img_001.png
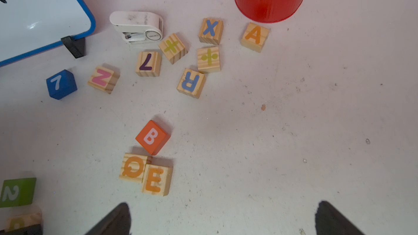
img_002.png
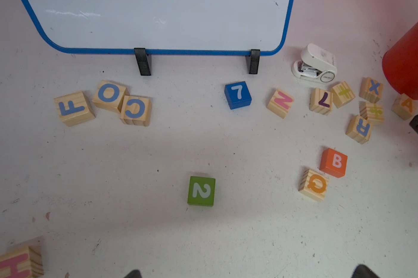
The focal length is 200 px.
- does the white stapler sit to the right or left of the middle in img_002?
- right
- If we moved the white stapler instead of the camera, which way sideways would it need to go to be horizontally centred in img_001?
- right
